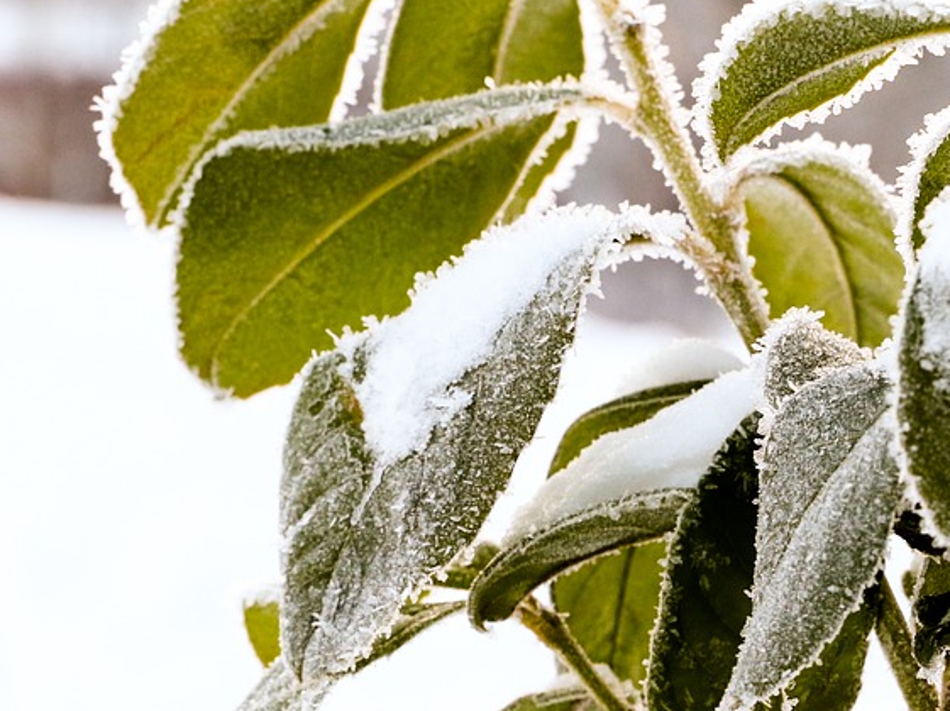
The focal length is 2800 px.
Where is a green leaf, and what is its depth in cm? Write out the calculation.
Location: (437, 466)
Opposite edges: (290, 644), (568, 210)
Size in pixels = sqrt((568 - 290)^2 + (644 - 210)^2) = 515 px
Real size: about 6.1 cm
Depth = focal length * real size / size in pixels = 2800 * 6.1 / 515 = 33.2 cm
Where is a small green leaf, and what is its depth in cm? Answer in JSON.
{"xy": [273, 24], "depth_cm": 38.5}
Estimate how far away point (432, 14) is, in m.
0.417
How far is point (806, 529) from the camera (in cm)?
30.3
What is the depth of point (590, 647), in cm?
46.0
